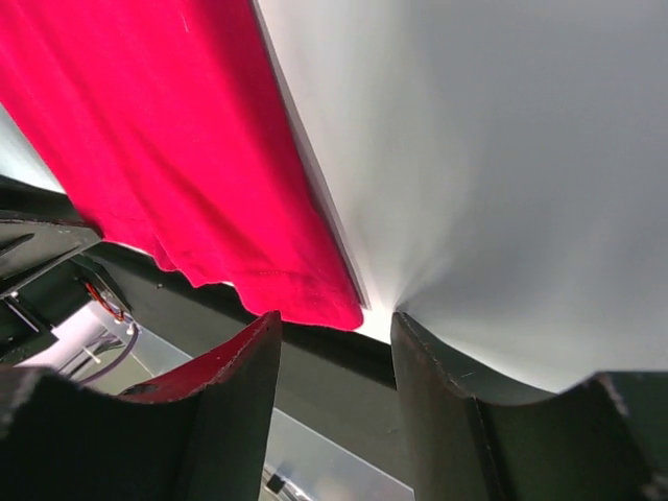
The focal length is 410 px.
The range from the camera to point (583,212) is 4 inches.
The camera sees point (49,194) at a depth of 10 inches.
The distance between the camera and point (493,119) comes out to 4 inches.
Going straight from point (493,119) to point (41,278) covers 20 inches.
Point (41,278) has a depth from the camera of 17 inches.
A straight line from point (583,212) to point (175,381) would be 4 inches long.
The distance from the camera to point (224,479) is 3 inches.
